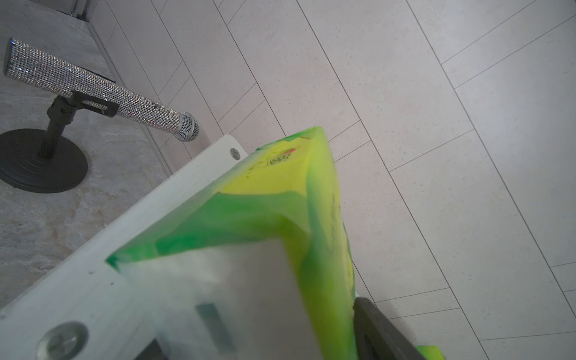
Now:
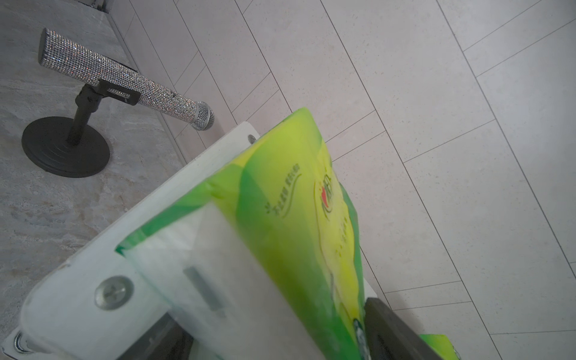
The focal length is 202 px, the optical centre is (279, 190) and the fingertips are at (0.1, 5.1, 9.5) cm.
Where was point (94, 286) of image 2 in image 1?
[37, 339]
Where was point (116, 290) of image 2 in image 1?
[64, 341]
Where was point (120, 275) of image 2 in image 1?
[72, 321]
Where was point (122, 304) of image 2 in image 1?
[72, 357]
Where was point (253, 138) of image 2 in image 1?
[236, 152]
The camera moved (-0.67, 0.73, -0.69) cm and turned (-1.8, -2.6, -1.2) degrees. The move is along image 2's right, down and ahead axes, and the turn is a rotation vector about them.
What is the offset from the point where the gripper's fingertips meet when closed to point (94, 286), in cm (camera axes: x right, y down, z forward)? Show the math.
In image 1: (37, 339)
Lens distortion: small
With the camera's turn undone = (37, 339) rotated by (1.8, 2.6, 1.2) degrees = (60, 318)
Shift in x = 60 - 94 = -34 px
Pixels from centre = 60 - 279 = -219 px
Depth = (focal length * move right - pixels from centre * move ahead) / shift = (202 * (-0.67) - (-219) * (-0.69)) / (-34) = (-135.34 - 151.11) / (-34) = -286.45 / (-34) = 8.4 cm
Right of the camera ≈ -7.7 cm
Down from the camera ≈ 3.7 cm
From the fingertips = (right, down, depth) - fingertips = (-7.7, 3.7, 8.4) - (0.1, 5.1, 9.5) = (-7.8, -1.4, -1.1) cm
Between the fingers? no
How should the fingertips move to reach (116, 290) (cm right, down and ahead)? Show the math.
In image 1: (64, 341)
Lens distortion: small
With the camera's turn undone = (64, 341) rotated by (1.8, 2.6, 1.2) degrees = (84, 321)
Shift in x = 84 - 116 = -32 px
Pixels from centre = 84 - 279 = -195 px
Depth = (focal length * move right - pixels from centre * move ahead) / shift = (202 * (-0.67) - (-195) * (-0.69)) / (-32) = (-135.34 - 134.55) / (-32) = -269.89 / (-32) = 8.4 cm
Right of the camera ≈ -6.8 cm
Down from the camera ≈ 3.9 cm
From the fingertips = (right, down, depth) - fingertips = (-6.8, 3.9, 8.4) - (0.1, 5.1, 9.5) = (-6.9, -1.2, -1.1) cm
Between the fingers? no
